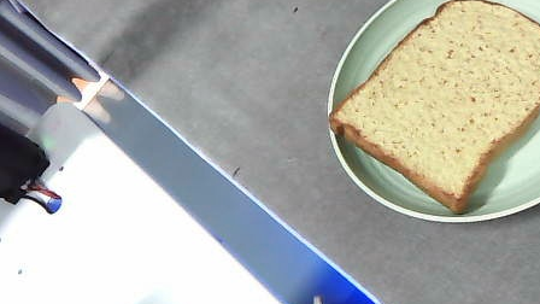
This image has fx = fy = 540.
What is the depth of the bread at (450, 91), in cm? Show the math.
Real span ≈ 14.0 cm
Edge pixels: (393, 168), (513, 9)
Span in pixels = √((513 - 393)² + (168 - 9)²) = 199 px
Depth = focal length × real span / span in pixels = 540 × 14.0 / 199 = 38.0 cm
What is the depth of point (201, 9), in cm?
53.0
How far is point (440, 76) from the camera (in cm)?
37.6
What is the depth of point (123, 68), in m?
0.54
